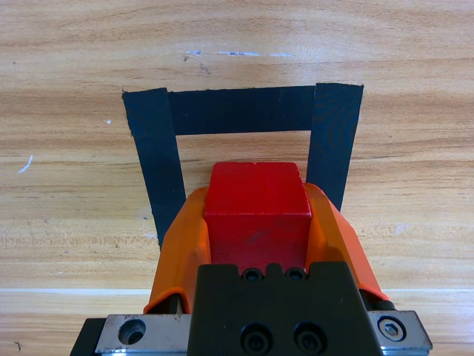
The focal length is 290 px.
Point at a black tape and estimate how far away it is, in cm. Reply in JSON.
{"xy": [338, 100], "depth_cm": 12.4}
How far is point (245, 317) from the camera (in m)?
0.066
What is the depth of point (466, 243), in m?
0.164
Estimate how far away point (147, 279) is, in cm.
18.9
